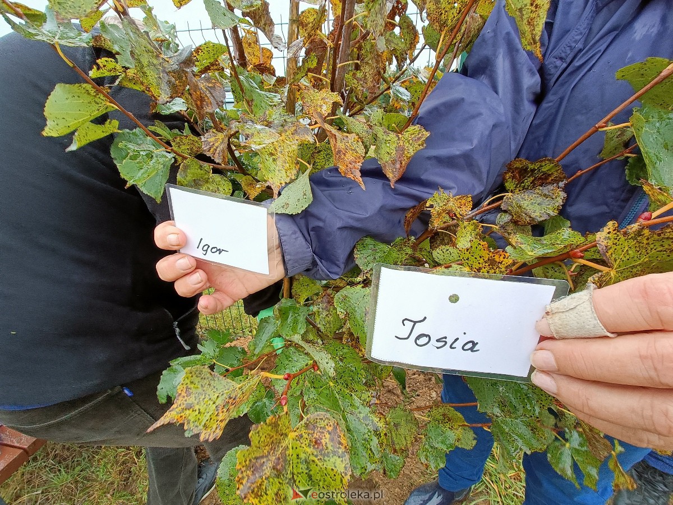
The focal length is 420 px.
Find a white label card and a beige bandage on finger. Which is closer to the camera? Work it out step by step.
White label card: pixel (456, 322), depth ≈ 24.4 cm
Beige bandage on finger: pixel (575, 316), depth ≈ 20.7 cm
Compare the depths: 20.7 < 24.4
Answer: beige bandage on finger
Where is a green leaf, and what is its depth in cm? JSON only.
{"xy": [206, 403], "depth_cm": 21.8}
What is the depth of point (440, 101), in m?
0.294
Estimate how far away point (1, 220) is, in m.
0.340
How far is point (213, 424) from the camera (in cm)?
21.0
